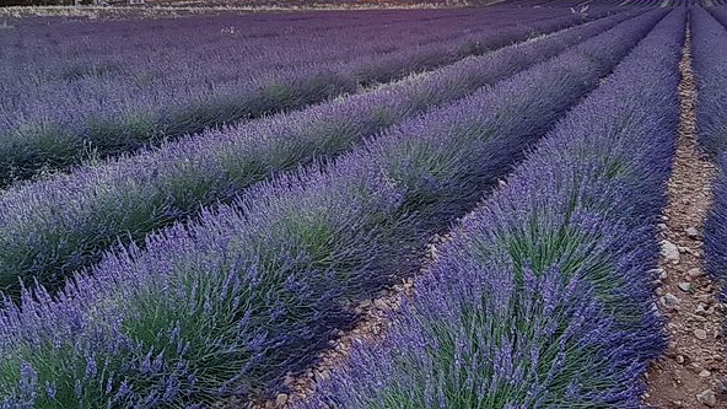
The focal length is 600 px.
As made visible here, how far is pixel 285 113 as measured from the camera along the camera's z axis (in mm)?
7834

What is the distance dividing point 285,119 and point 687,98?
7866 mm

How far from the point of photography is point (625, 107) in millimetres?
6267

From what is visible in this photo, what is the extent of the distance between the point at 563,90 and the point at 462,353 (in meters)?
6.93

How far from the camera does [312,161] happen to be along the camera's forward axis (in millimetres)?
5372

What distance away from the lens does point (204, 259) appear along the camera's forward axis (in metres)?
2.85

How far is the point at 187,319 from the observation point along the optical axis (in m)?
2.54

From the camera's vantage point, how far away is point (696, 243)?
4.40 metres

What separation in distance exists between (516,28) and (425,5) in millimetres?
33096

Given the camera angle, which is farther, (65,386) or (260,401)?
(260,401)

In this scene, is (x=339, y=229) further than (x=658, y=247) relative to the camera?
No

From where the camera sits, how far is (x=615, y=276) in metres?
2.98

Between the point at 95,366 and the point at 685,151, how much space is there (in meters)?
6.89

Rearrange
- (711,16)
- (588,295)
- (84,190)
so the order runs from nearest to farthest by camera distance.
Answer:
(588,295), (84,190), (711,16)

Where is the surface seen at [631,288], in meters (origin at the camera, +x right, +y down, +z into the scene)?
(1.30, 0.39, 2.95)

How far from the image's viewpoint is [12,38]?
58.7 feet

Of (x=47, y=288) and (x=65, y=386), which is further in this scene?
(x=47, y=288)

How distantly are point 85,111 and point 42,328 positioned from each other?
5.37 meters

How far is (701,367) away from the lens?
2896mm

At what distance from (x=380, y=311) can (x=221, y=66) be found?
8937mm

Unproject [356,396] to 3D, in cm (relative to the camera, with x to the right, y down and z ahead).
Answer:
(-2, 59, 195)

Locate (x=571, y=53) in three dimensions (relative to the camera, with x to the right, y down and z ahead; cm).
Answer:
(425, -312, 1195)

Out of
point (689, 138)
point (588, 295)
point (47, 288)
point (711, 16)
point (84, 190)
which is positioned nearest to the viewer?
point (588, 295)
